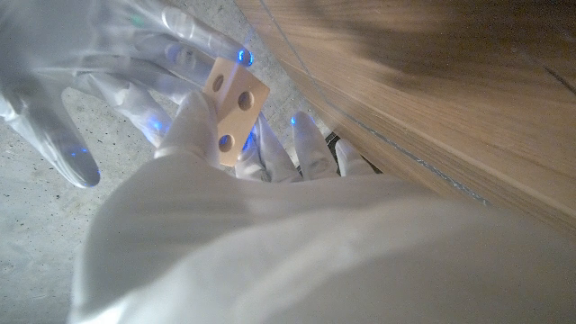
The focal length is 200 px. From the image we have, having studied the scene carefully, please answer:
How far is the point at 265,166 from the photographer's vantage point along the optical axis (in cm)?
14.4

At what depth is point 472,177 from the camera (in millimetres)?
215

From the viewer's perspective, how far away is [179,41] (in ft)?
0.546

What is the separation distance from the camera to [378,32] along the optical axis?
0.167 m

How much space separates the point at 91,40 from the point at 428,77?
0.254m

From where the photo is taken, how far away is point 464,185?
24.1 centimetres

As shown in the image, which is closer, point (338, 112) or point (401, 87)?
point (401, 87)

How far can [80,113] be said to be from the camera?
508 mm

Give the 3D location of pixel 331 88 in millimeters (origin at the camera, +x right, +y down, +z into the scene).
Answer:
(91, -136, 381)

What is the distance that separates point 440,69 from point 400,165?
27.6cm

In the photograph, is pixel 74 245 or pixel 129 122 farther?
pixel 74 245

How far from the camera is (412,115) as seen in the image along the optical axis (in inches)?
8.66

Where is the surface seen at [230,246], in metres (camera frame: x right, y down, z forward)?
(-0.014, 0.019, 0.053)

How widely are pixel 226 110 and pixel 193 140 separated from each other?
4.7 centimetres

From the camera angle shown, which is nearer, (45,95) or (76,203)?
(45,95)

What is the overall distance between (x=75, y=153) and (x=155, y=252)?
0.161 meters

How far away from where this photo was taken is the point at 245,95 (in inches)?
5.31

